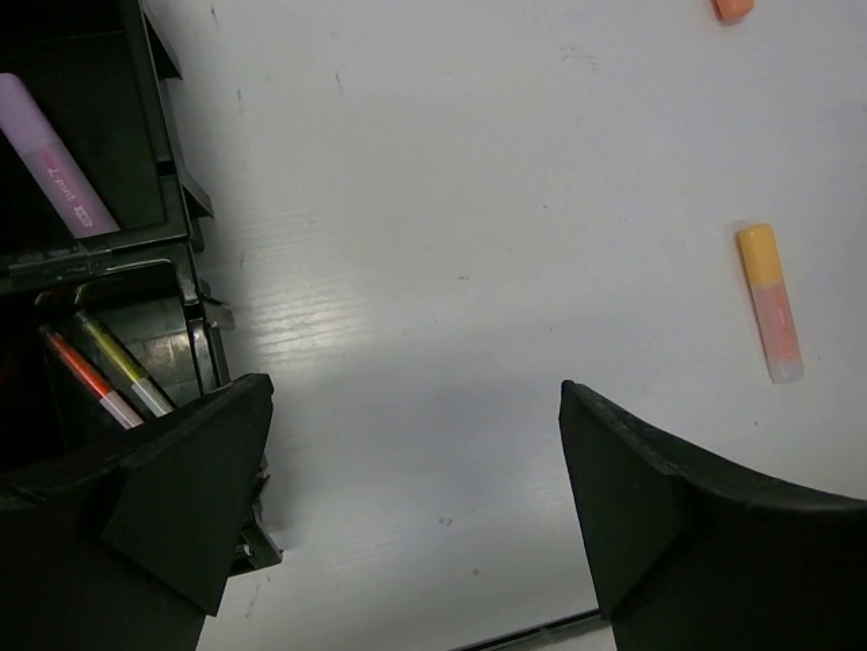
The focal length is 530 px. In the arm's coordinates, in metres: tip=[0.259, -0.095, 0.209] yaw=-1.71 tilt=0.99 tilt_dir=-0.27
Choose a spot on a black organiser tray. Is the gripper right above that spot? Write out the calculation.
Black organiser tray: at (190, 286)
Where the gripper would land: (366, 383)
Offset right in the picture ≈ -0.090 m
Offset up in the picture ≈ 0.046 m
Picture right, in the arm's axes = (cos(yaw), sin(yaw)) = (cos(-1.71), sin(-1.71)) = (-0.139, -0.990)
Picture up, in the arm's axes = (-sin(yaw), cos(yaw)) = (0.990, -0.139)
Move = offset right × picture right + offset up × picture up = -0.090 × (-0.139, -0.990) + 0.046 × (0.990, -0.139) = (0.058, 0.083) m
Goal = tip + move = (0.259, -0.095) + (0.058, 0.083) = (0.317, -0.012) m
Length of the move = √(0.058² + 0.083²) = 0.101 m
Lined up (within 0.02 m)? 0.101 ≥ 0.02, so no
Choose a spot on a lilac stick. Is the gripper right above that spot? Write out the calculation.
Lilac stick: at (54, 156)
Where the gripper would land: (366, 383)
Offset right in the picture ≈ -0.181 m
Offset up in the picture ≈ 0.128 m
Picture right, in the arm's axes = (cos(yaw), sin(yaw)) = (cos(-1.71), sin(-1.71)) = (-0.139, -0.990)
Picture up, in the arm's axes = (-sin(yaw), cos(yaw)) = (0.990, -0.139)
Move = offset right × picture right + offset up × picture up = -0.181 × (-0.139, -0.990) + 0.128 × (0.990, -0.139) = (0.152, 0.161) m
Goal = tip + move = (0.259, -0.095) + (0.152, 0.161) = (0.411, 0.066) m
Length of the move = √(0.152² + 0.161²) = 0.221 m
Lined up (within 0.02 m)? 0.221 ≥ 0.02, so no
